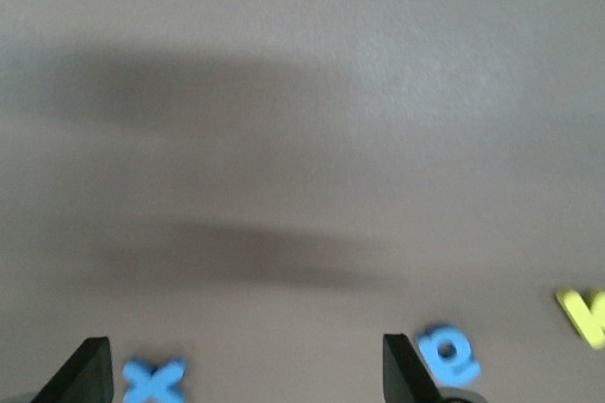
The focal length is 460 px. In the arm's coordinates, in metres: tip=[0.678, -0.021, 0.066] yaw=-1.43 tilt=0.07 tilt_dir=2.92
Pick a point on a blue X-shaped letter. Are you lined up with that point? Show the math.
Blue X-shaped letter: at (149, 385)
Going straight down, the gripper lands at: (258, 267)
Offset right in the image ≈ -0.057 m
Offset up in the image ≈ -0.062 m
Image right, in the arm's axes = (cos(yaw), sin(yaw)) = (cos(-1.43), sin(-1.43)) = (0.140, -0.990)
Image up, in the arm's axes = (-sin(yaw), cos(yaw)) = (0.990, 0.140)
Move = offset right × image right + offset up × image up = -0.057 × (0.140, -0.990) + (-0.062) × (0.990, 0.140) = (-0.069, 0.048) m
Goal = tip + move = (0.678, -0.021) + (-0.069, 0.048) = (0.609, 0.027) m
Length of the move = √((-0.069)² + 0.048²) = 0.084 m
Lined up (within 0.02 m)? 0.084 ≥ 0.02, so no
